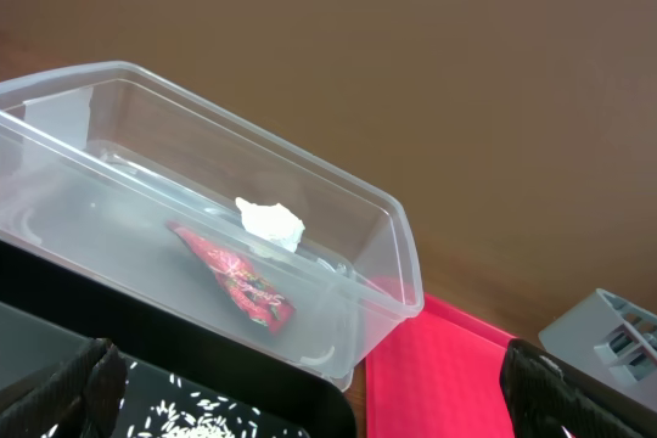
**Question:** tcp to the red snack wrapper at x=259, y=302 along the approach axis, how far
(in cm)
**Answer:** 15.7 centimeters.

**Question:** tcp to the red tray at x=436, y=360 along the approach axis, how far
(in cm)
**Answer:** 22.3 centimeters.

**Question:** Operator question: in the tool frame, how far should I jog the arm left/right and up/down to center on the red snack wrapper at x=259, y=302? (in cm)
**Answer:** Left by 3.8 centimeters and down by 10.5 centimeters.

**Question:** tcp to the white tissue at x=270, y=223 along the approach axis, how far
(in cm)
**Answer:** 26.6 centimeters.

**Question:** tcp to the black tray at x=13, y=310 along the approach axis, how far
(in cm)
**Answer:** 12.1 centimeters.

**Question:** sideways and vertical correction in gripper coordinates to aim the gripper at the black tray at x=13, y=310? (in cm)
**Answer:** Left by 18.6 centimeters and down by 8.5 centimeters.

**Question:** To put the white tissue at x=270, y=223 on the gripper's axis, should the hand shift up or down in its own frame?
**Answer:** Down.

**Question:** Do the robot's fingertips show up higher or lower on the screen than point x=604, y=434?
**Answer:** Higher.

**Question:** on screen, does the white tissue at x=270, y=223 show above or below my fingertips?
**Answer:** Above.

